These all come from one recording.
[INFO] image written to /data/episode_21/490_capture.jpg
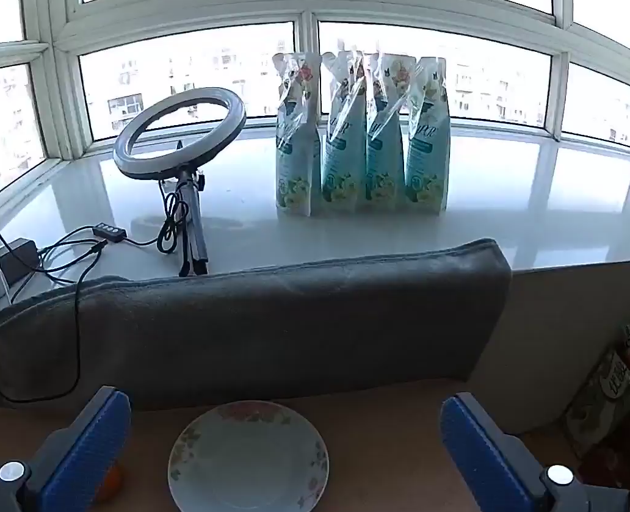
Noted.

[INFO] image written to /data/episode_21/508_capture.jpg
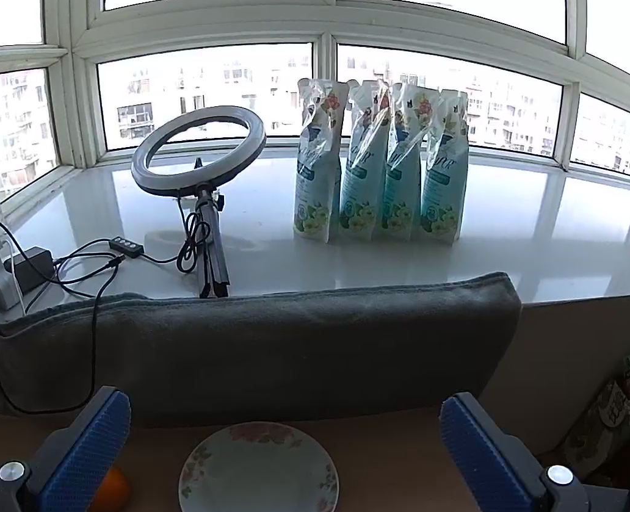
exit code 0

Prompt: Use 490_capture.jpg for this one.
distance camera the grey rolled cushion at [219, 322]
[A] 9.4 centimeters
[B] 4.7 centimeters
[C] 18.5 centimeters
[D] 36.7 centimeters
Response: D

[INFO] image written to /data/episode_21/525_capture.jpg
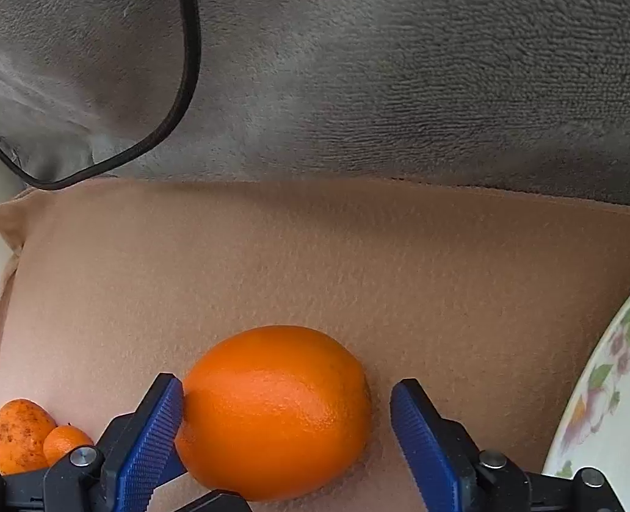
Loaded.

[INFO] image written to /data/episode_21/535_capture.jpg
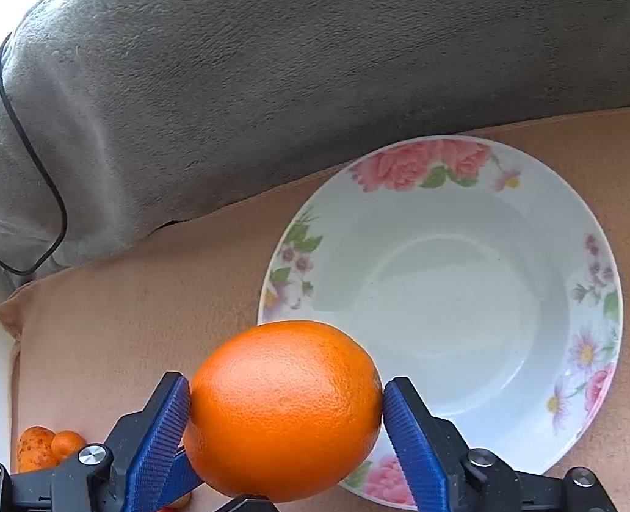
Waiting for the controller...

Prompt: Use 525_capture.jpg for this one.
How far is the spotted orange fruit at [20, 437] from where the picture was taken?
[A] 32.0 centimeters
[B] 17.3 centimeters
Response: B

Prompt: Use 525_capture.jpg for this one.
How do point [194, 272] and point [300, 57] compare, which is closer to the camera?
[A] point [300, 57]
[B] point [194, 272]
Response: A

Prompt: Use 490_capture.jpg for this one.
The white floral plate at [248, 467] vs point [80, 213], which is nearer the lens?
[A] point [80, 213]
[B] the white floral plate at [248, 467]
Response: B

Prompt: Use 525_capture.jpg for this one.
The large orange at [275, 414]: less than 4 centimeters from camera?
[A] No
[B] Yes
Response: A

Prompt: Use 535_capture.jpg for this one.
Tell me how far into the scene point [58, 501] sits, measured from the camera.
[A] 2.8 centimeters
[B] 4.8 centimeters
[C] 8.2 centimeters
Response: B

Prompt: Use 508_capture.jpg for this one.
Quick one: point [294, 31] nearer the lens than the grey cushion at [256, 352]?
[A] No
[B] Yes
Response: A

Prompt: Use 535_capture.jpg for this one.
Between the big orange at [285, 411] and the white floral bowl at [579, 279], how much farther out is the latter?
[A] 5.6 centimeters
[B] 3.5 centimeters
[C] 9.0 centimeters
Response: B

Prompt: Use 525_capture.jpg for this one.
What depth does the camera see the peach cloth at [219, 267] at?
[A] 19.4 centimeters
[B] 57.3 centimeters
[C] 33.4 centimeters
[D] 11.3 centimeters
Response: A

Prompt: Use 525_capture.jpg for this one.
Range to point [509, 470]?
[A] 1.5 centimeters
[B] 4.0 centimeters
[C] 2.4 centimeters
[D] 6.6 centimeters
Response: D

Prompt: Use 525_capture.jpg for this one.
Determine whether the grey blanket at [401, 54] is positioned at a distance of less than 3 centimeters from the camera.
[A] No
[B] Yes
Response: A

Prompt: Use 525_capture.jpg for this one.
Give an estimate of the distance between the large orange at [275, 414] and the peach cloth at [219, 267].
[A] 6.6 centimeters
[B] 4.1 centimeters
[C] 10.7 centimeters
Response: C

